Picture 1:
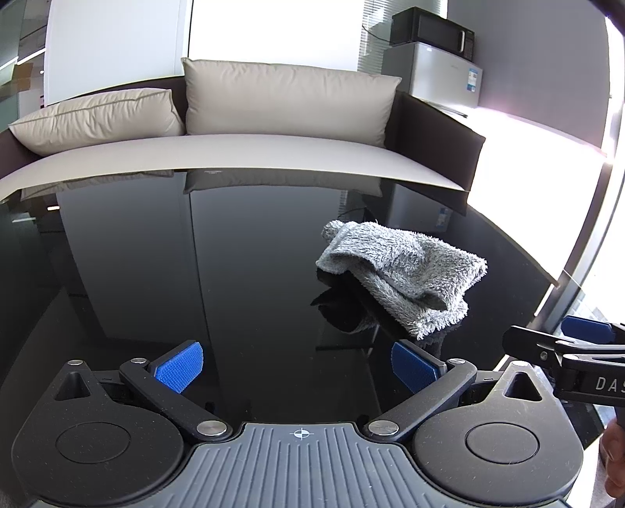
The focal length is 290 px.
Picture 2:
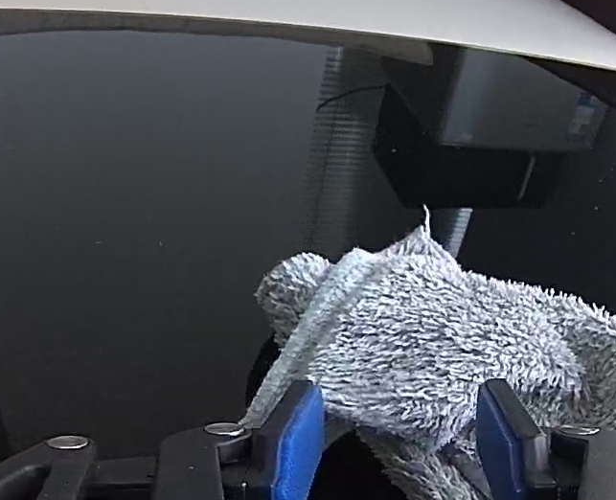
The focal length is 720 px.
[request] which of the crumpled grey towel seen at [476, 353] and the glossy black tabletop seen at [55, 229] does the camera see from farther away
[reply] the glossy black tabletop
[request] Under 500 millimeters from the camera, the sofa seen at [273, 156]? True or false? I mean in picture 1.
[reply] false
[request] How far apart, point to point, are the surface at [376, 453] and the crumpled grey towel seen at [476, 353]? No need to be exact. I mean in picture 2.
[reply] 38 millimeters
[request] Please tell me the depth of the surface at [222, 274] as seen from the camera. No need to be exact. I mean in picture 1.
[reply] 262 millimeters
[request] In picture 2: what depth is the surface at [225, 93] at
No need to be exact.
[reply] 384 millimeters
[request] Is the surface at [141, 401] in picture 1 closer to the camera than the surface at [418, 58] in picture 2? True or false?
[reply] true
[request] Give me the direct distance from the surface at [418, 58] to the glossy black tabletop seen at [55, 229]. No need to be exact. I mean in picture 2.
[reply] 300 millimeters
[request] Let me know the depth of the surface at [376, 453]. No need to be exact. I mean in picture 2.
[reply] 186 millimeters
